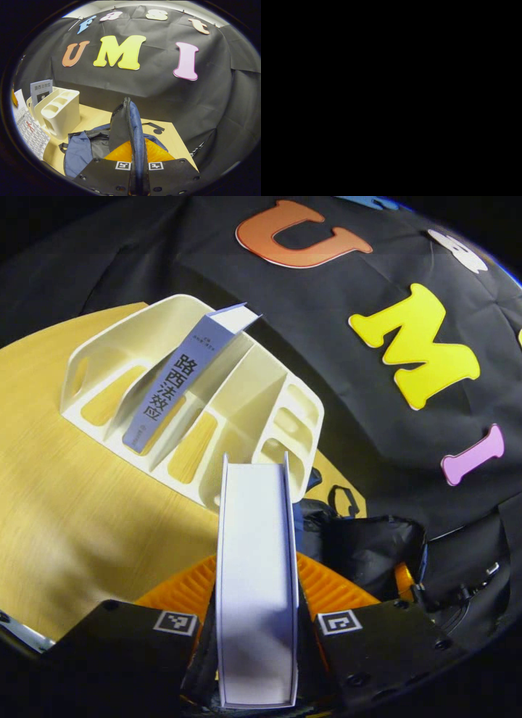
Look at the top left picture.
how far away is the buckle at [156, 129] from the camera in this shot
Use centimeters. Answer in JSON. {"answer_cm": 49.2}
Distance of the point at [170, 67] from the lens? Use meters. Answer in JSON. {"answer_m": 0.453}
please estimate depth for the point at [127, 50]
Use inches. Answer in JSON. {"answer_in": 20.3}
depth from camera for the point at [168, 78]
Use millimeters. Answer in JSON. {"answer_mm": 472}
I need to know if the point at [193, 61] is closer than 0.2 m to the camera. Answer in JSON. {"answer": false}
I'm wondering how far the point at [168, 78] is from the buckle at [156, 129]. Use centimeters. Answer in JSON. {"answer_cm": 35.2}
